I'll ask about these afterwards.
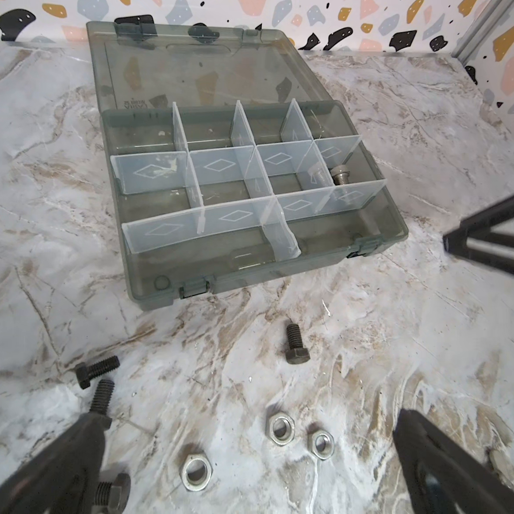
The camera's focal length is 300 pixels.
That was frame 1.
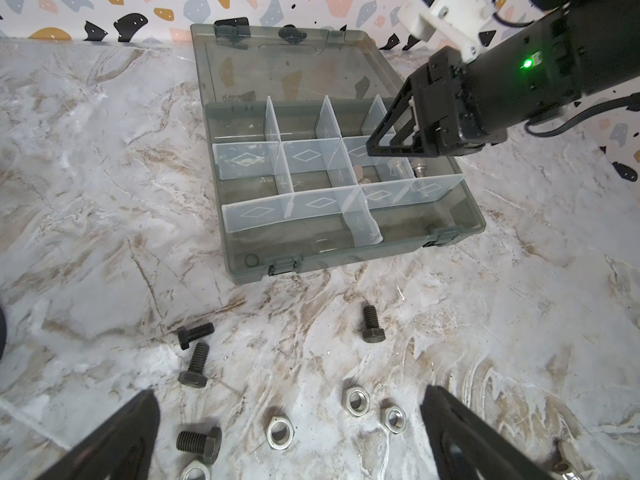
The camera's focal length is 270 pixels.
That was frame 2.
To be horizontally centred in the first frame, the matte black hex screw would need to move right.
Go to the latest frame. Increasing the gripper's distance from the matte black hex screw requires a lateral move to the right.
